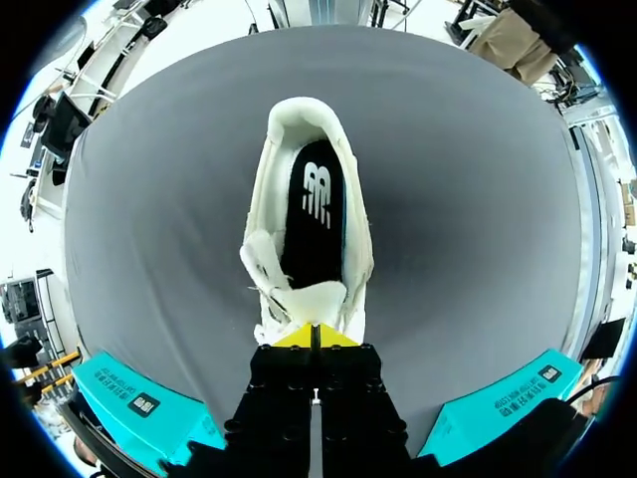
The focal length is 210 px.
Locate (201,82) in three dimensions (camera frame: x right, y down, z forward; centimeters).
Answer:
(-19.1, -26.9, 23.1)

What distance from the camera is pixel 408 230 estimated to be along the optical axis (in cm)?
22.0

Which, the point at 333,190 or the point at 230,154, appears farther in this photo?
the point at 230,154

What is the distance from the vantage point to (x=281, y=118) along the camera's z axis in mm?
126

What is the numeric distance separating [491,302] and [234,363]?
371 mm

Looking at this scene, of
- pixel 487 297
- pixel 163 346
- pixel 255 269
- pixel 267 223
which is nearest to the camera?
pixel 255 269

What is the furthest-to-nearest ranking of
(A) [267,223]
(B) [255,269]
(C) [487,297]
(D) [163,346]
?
(D) [163,346] → (C) [487,297] → (A) [267,223] → (B) [255,269]

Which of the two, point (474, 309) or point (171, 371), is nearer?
point (474, 309)

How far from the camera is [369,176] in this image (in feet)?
0.727

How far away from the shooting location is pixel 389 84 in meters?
0.216

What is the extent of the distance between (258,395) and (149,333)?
338 millimetres

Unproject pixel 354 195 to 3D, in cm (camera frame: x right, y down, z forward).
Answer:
(2.5, -3.1, 13.2)

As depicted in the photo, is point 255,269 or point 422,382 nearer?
point 255,269

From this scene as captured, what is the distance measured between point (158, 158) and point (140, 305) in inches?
9.38

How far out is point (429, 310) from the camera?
0.726 feet

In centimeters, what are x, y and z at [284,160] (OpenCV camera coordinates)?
(-2.6, -6.8, 16.0)

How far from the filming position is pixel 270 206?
0.522 feet

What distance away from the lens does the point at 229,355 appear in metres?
0.237

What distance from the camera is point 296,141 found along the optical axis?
0.150 m

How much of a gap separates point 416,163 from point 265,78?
0.239 m

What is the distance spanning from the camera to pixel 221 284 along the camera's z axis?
23.5 centimetres

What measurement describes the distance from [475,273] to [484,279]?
22mm

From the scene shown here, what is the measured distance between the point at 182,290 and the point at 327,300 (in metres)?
0.226
